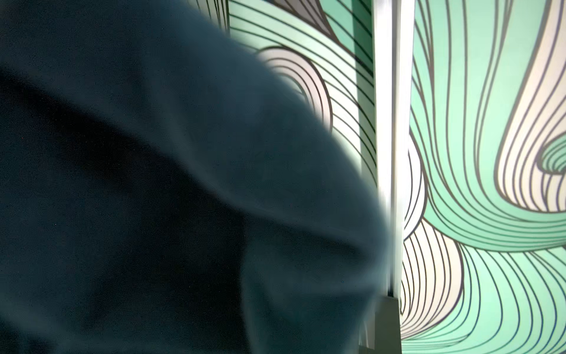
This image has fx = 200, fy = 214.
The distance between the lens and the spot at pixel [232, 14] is 211 millimetres.
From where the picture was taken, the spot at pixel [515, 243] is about 245 millimetres away.
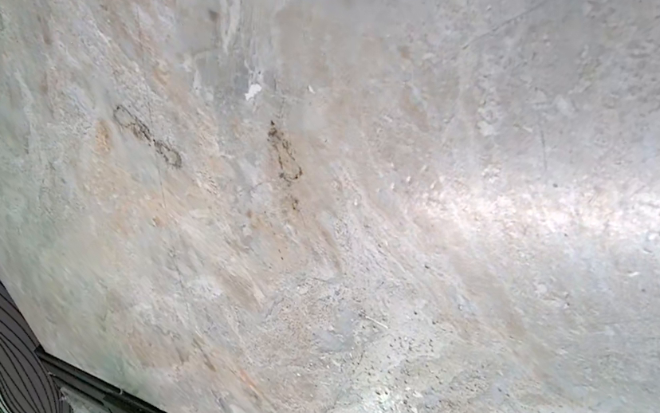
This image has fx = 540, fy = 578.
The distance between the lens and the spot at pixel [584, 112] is 165 millimetres.
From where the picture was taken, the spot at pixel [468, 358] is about 234 millimetres away.
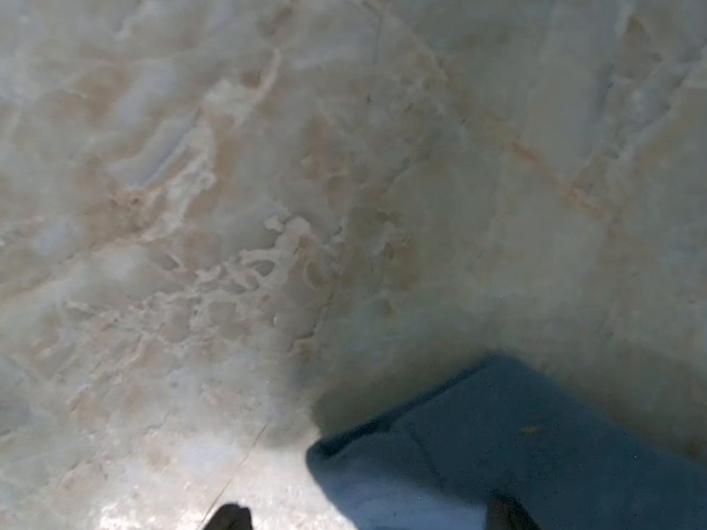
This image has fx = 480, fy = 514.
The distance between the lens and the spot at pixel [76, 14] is 97 millimetres.
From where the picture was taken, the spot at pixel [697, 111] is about 98 millimetres away.
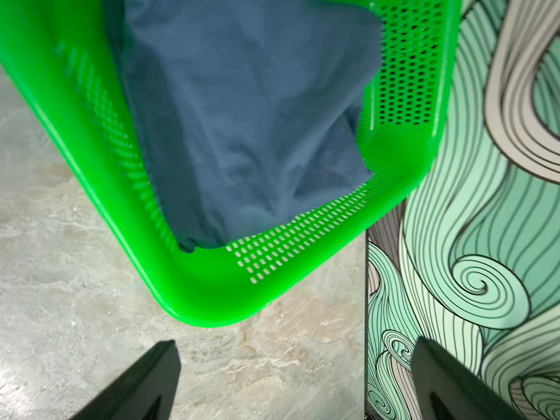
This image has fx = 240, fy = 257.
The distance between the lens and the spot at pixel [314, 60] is 226 millimetres.
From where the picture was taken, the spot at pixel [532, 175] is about 271 millimetres away.
